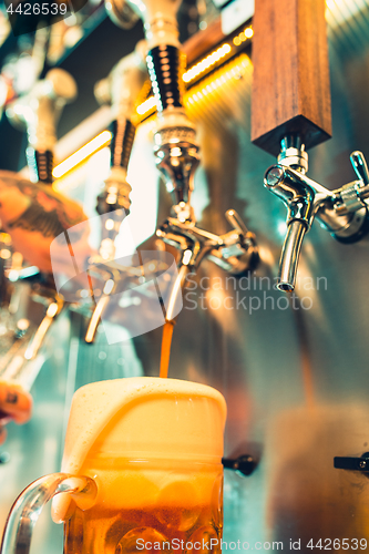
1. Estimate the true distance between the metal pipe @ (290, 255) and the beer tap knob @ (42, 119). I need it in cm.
Roughly 54.0 centimeters.
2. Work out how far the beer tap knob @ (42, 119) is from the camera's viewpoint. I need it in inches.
The depth is 35.7 inches.
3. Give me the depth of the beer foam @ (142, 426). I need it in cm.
Somewhere near 48.1 centimeters.
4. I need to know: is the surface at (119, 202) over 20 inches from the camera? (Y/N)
Y.
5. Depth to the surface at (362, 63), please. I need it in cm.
Depth: 59.3 centimeters.
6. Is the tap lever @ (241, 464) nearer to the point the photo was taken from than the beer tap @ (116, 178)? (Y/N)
Y.
